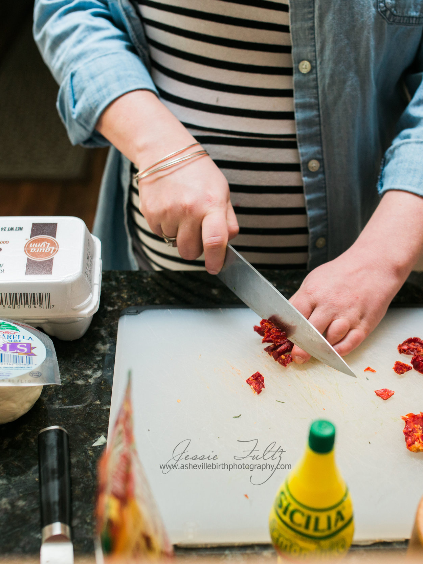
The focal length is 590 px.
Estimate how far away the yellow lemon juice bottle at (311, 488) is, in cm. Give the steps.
Edge pixels: (313, 421), (325, 556)
Physical span ≈ 9.5 cm
Apparent span = √((325 - 313)² + (556 - 421)²) = 136 px
Depth = focal length × physical span / apparent span = 590 × 9.5 / 136 = 41.2 cm
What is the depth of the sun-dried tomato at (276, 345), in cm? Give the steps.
Edge pixels: (260, 322), (291, 361)
Physical span ≈ 6.6 cm
Apparent span = √((291 - 260)² + (361 - 322)²) = 50 px
Depth = focal length × physical span / apparent span = 590 × 6.6 / 50 = 77.9 cm
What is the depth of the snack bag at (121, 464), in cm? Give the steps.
Edge pixels: (129, 371), (173, 555)
Physical span ≈ 12.2 cm
Apparent span = √((173 - 129)² + (555 - 371)²) = 189 px
Depth = focal length × physical span / apparent span = 590 × 12.2 / 189 = 38.1 cm
